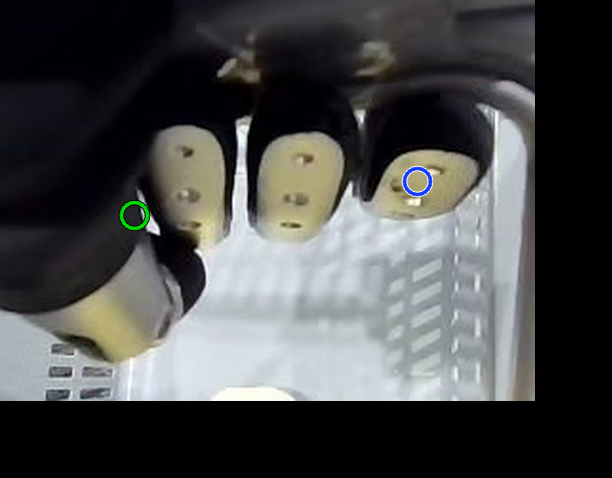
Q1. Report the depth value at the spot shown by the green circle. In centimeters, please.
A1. Roughly 8 centimetres.

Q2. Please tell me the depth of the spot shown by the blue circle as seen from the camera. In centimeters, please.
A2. Roughly 9 centimetres.

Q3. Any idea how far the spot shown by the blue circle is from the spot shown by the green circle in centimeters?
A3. Roughly 4 centimetres.

